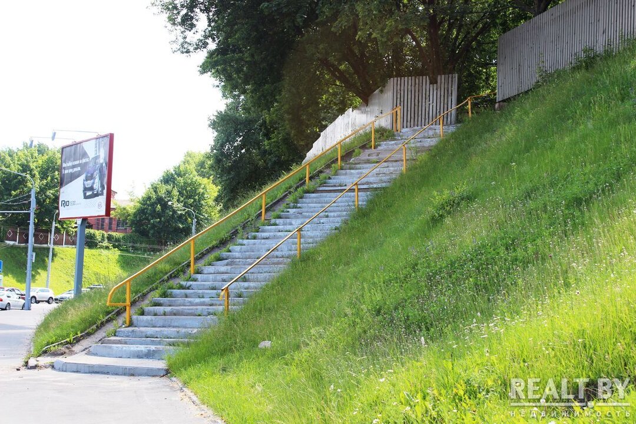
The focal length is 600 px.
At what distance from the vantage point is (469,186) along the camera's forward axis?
38.7ft

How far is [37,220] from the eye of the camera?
57.7m

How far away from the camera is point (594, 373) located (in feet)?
13.5

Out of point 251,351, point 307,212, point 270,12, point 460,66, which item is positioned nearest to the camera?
point 251,351

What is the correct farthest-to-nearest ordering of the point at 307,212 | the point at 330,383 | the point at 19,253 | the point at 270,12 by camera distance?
the point at 19,253 → the point at 270,12 → the point at 307,212 → the point at 330,383

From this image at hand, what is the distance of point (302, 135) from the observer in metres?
31.4

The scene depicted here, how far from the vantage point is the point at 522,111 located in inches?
621

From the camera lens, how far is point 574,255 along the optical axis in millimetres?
6570

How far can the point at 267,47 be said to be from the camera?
23891 millimetres

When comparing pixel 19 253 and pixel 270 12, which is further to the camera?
pixel 19 253

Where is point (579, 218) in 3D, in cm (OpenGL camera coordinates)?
(341, -8, -781)

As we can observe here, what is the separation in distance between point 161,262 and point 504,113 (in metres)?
10.8

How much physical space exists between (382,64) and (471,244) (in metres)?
21.1

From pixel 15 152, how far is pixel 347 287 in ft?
201

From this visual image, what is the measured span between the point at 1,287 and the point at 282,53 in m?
29.6

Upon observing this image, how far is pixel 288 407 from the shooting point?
5773 mm

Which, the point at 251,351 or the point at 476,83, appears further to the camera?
the point at 476,83

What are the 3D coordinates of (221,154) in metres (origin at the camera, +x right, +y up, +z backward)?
(-6.71, 4.00, -41.84)

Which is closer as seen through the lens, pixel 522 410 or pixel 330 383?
pixel 522 410

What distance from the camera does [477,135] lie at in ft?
56.4

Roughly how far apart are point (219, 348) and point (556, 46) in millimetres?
14101

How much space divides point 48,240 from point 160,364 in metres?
53.5

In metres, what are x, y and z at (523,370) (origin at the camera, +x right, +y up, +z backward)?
(1.49, -1.15, -4.35)
